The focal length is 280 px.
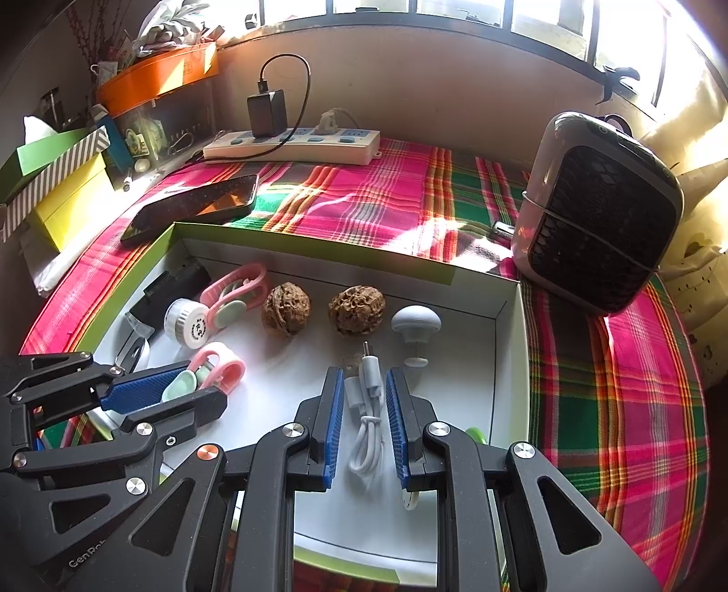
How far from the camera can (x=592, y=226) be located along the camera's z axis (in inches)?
4.90

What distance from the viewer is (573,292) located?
15.9 cm

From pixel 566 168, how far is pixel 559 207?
0.026 metres

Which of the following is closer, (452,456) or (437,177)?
(452,456)

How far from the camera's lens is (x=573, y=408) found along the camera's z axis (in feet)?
0.411

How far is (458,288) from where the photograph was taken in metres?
0.151

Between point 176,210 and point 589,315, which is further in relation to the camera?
point 176,210

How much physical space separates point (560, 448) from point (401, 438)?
112 mm

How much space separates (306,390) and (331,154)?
0.274 m

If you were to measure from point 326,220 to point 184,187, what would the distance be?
22.7 cm

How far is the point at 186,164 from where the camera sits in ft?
1.178

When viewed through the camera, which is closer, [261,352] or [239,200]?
[261,352]

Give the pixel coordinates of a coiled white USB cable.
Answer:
(366,428)

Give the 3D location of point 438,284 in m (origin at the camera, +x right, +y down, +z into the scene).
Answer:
(0.043, -0.012, 0.153)

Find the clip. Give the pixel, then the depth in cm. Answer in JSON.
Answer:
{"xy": [219, 369], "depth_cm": 12.0}

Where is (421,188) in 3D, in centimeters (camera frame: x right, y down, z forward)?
(6.2, -12.1, 27.0)

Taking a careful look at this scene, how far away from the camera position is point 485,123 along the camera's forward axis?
32.6 cm

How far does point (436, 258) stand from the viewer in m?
0.199

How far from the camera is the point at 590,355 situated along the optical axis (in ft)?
0.481
